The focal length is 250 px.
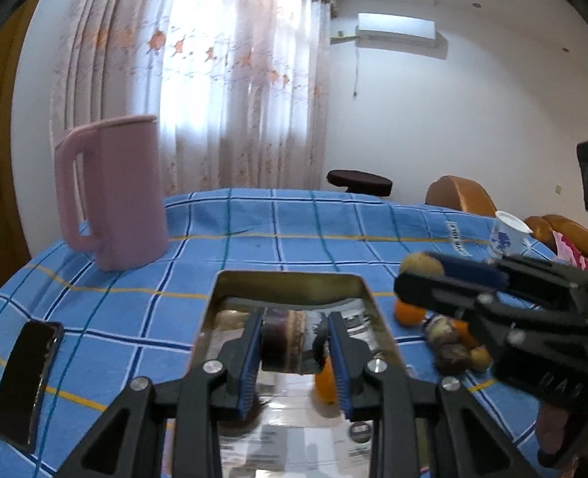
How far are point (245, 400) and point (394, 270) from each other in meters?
0.329

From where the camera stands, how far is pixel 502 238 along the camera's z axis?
1.313 ft

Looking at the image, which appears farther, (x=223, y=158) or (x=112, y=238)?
(x=223, y=158)

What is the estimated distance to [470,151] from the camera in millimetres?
1960

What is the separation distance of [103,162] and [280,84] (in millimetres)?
1723

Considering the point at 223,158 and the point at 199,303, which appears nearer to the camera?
the point at 199,303

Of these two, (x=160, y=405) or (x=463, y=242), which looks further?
(x=463, y=242)

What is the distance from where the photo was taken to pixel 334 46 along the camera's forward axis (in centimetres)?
208.7

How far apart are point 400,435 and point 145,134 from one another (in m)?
0.376

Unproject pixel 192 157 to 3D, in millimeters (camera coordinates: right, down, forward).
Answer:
(-511, -415, 1133)

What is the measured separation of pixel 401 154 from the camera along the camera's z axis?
7.503 feet

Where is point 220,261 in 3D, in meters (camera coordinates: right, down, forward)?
(-0.104, 0.030, 0.339)

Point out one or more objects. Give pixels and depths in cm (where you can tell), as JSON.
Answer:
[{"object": "small patterned cup", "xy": [508, 232], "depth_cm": 38.6}, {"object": "pink jug", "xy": [113, 194], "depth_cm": 26.1}, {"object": "dark purple fruit", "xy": [288, 339], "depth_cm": 10.4}, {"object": "blue checked cloth", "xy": [294, 230], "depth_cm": 42.9}, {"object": "tray", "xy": [288, 281], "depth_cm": 25.0}, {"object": "dark phone", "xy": [26, 381]}]

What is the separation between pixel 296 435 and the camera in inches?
5.19

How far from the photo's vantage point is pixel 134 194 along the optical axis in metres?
0.284

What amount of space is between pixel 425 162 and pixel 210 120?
2.072 metres

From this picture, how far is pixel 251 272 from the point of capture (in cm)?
24.5

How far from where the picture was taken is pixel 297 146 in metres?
2.088
